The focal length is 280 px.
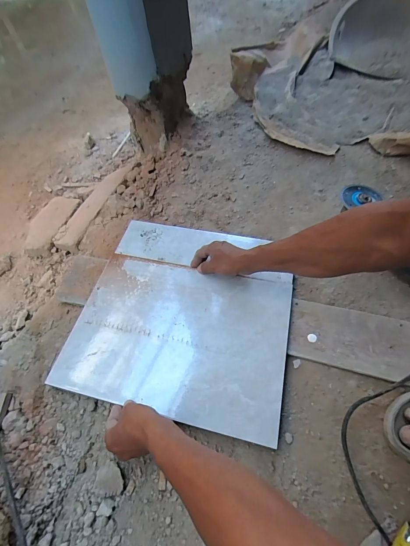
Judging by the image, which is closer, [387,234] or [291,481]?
[387,234]

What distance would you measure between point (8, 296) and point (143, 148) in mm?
597

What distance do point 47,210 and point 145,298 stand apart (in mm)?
511

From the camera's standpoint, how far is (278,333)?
0.508 m

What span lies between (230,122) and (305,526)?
39.18 inches

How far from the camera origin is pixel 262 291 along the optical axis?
0.559 metres

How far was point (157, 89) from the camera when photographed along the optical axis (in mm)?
714

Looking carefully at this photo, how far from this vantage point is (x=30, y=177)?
1.038 metres

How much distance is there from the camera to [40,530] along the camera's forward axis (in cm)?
39.8

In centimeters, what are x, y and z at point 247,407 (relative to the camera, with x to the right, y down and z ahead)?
(6.7, 21.4, 44.4)

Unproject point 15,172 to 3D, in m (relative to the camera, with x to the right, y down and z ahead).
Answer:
(-0.720, -0.385, 1.061)

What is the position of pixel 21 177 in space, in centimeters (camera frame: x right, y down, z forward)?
(-68.7, -35.6, 104.0)

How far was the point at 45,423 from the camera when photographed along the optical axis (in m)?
0.478

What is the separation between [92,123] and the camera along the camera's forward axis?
3.929ft

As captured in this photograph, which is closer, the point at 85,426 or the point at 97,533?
the point at 97,533

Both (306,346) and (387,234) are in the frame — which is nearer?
(387,234)

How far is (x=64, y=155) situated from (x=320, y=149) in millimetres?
946

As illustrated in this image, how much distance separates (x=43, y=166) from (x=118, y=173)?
42.9 centimetres

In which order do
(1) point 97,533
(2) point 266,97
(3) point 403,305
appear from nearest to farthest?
(1) point 97,533 → (3) point 403,305 → (2) point 266,97

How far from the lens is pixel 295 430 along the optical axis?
0.451 m

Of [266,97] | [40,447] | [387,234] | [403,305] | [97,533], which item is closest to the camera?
[387,234]

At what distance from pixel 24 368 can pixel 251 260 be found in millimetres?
474

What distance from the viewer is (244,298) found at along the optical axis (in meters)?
0.552
